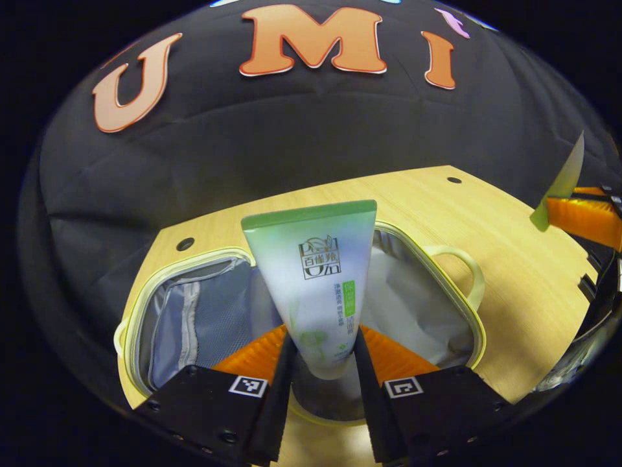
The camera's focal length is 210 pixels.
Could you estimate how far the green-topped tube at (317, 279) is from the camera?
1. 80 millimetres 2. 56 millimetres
1
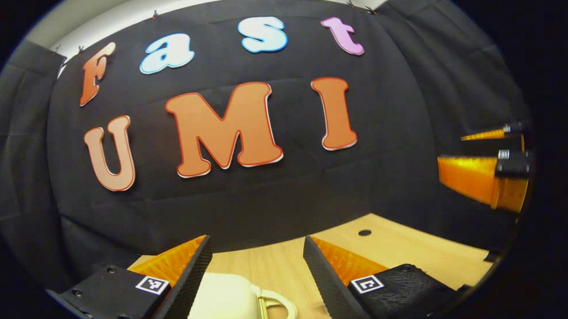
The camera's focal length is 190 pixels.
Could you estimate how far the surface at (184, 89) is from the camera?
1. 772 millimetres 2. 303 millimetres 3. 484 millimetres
3
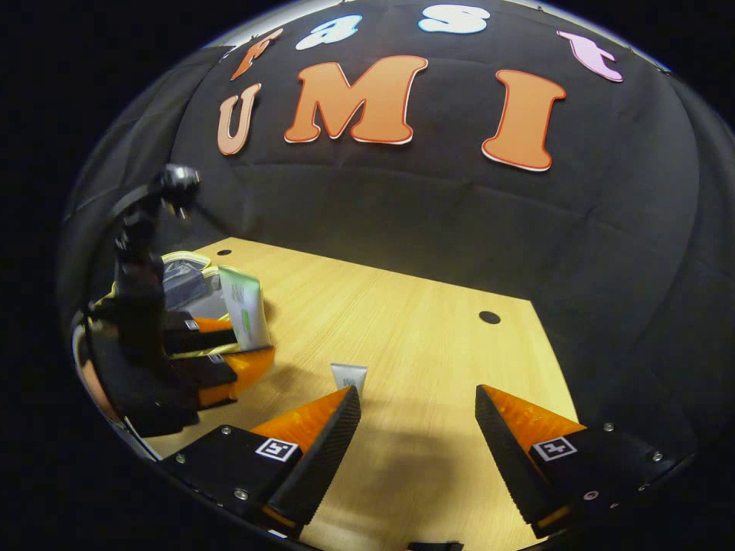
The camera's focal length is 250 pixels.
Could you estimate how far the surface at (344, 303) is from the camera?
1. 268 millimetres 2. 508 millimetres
2
